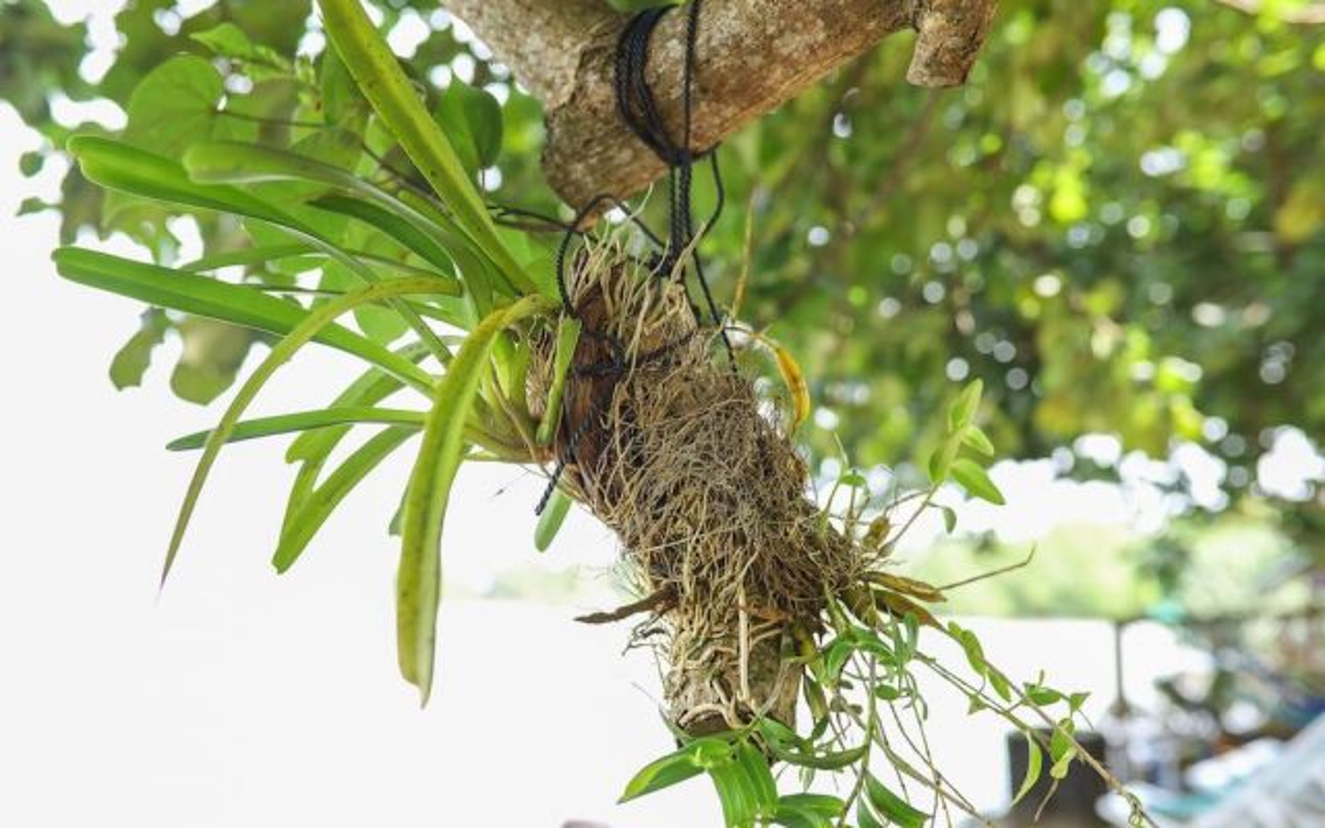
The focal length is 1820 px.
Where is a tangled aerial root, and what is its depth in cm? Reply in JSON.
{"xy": [692, 495], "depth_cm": 115.7}
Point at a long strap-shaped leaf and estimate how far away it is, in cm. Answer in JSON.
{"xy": [437, 491], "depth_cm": 96.1}
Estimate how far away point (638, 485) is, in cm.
116.3
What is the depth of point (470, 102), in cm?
140.1
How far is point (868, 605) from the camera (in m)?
1.18
